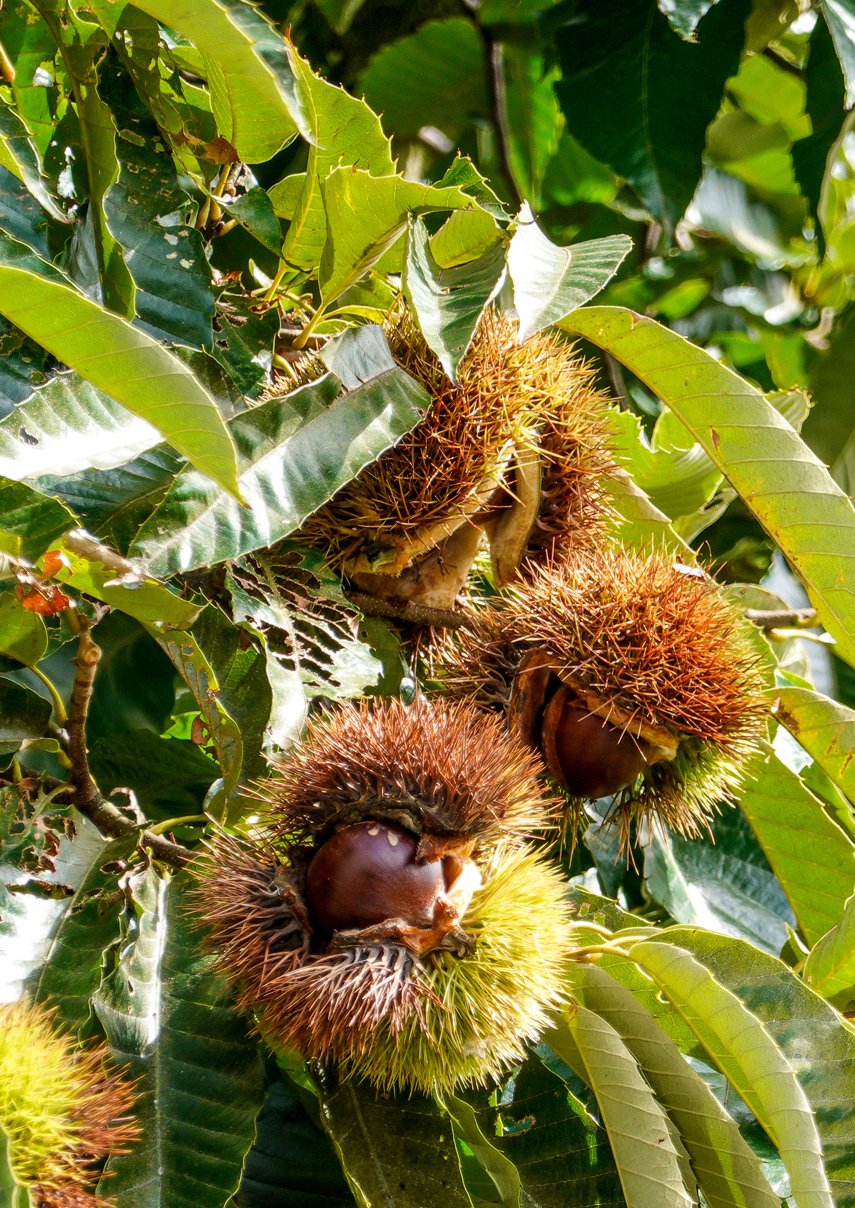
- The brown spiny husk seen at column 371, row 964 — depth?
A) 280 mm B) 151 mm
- A)
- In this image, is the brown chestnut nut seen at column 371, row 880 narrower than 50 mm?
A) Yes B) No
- A)
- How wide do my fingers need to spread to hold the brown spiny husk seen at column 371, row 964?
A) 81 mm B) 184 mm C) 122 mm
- A)
